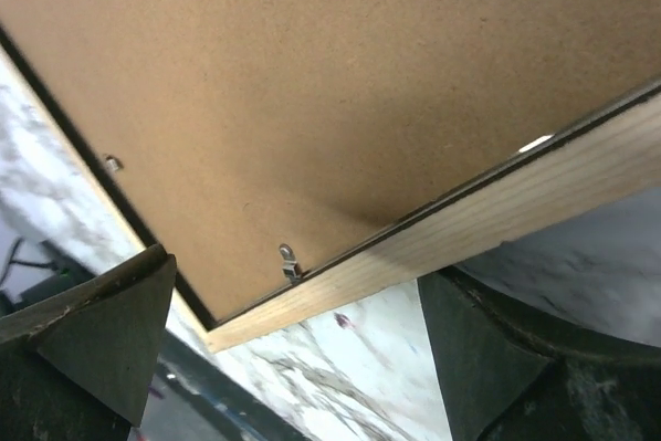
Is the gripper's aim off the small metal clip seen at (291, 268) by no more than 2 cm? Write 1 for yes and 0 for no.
0
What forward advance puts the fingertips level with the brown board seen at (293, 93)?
4.3 cm
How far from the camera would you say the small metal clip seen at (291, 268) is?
19.4 cm
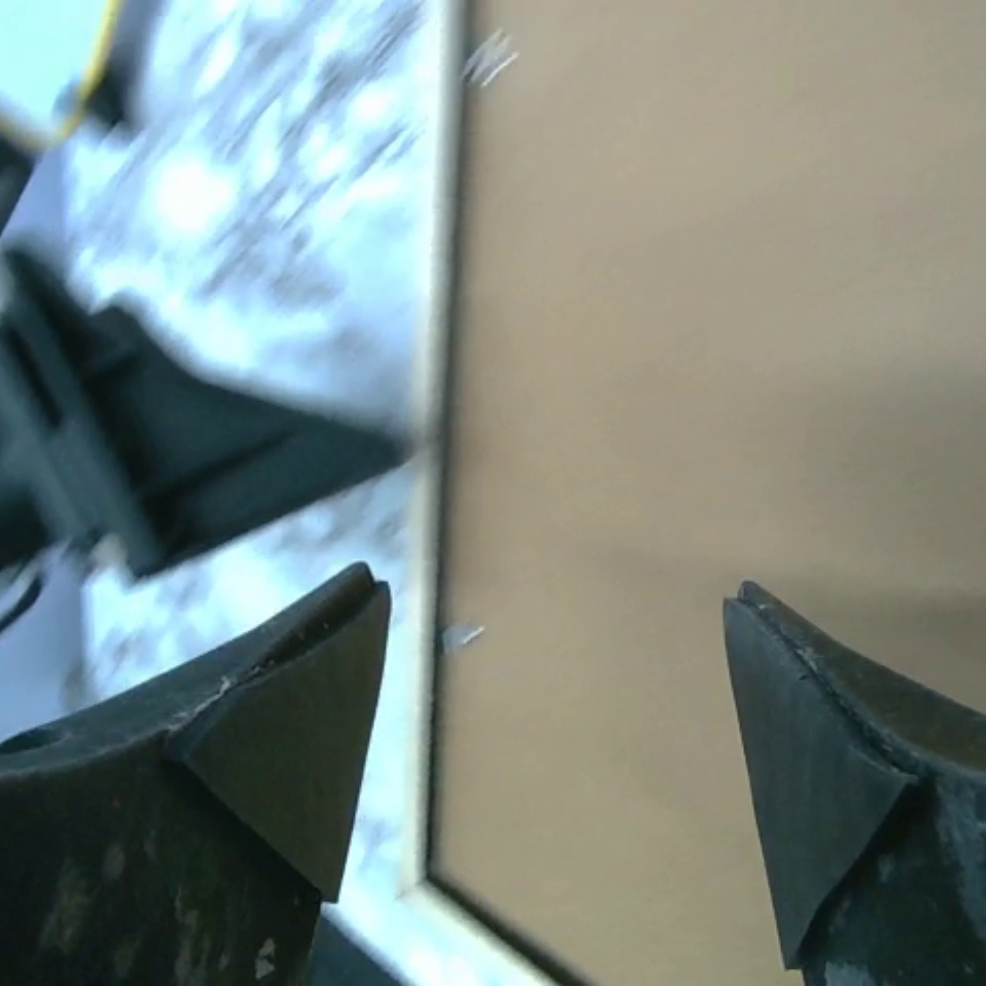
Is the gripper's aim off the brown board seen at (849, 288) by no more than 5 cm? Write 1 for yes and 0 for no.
0
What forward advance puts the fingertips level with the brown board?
7.7 cm
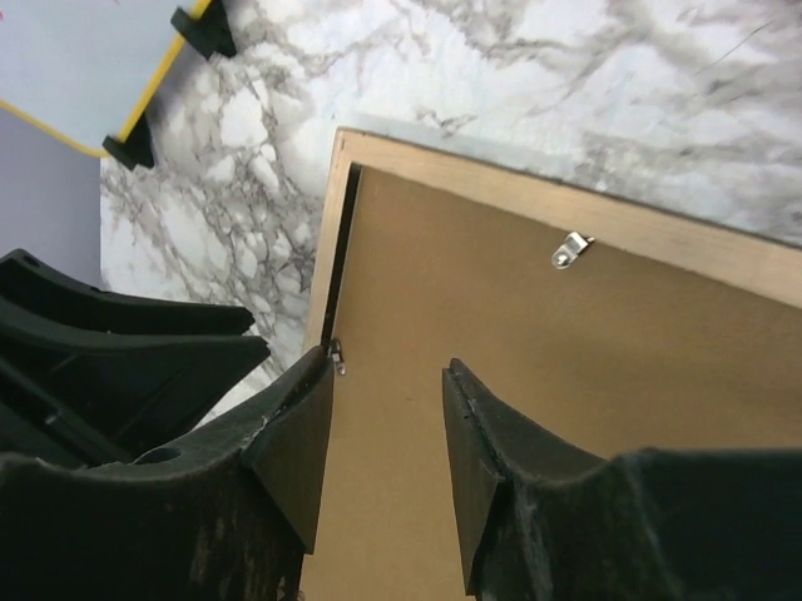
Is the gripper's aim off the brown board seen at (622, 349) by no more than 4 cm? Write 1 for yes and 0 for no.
0
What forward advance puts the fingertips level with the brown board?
2.2 cm
